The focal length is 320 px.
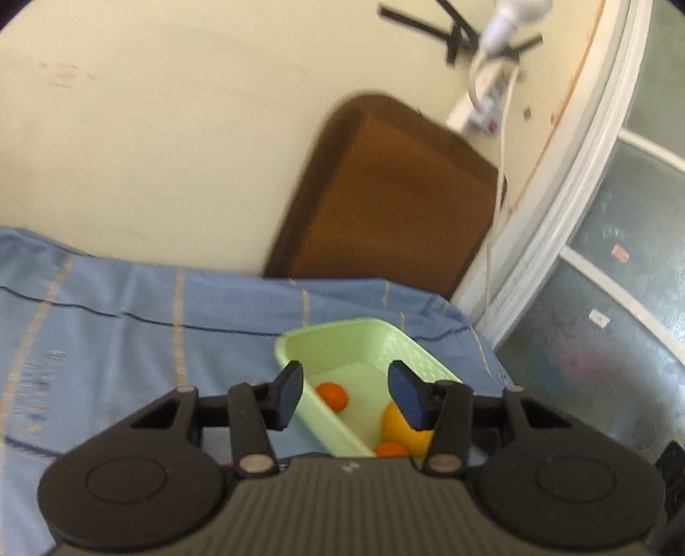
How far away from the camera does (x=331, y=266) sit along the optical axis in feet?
1.470

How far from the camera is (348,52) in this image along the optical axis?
29.3 cm

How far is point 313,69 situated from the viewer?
0.959 feet

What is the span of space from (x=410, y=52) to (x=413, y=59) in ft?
0.035

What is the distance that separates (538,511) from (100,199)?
0.425 metres

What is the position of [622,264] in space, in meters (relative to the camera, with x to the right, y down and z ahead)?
(0.462, -0.050, 0.395)

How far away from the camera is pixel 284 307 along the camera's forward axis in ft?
1.257

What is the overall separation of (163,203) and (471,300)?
1.919ft

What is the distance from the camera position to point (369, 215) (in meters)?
0.422

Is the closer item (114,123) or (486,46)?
(114,123)

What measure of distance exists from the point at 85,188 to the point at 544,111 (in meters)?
0.743

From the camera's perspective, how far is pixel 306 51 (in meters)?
0.276

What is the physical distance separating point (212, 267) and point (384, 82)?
0.324m

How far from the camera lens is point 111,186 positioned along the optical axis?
10.68 inches

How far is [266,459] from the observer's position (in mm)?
61

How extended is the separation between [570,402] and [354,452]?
0.479m

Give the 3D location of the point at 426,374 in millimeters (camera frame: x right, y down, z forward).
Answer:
(85, 91, 345)

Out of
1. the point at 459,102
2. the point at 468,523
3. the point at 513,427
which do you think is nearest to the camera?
the point at 468,523

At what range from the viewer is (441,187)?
0.439m

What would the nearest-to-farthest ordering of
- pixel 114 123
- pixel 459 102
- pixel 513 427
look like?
pixel 513 427 < pixel 114 123 < pixel 459 102

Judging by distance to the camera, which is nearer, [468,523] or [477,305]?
[468,523]

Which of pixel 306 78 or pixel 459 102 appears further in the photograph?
pixel 459 102

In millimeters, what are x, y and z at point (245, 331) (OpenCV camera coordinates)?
(-116, 41, 338)
